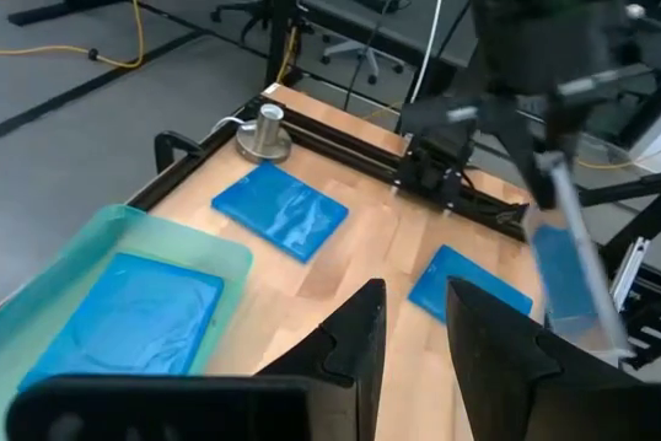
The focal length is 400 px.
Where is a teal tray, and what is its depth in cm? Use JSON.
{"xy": [11, 338], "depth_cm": 40.4}
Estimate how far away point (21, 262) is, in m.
1.331
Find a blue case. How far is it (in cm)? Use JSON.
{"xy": [270, 202], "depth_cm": 64.8}
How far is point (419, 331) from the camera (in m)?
0.567
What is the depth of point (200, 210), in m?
0.599
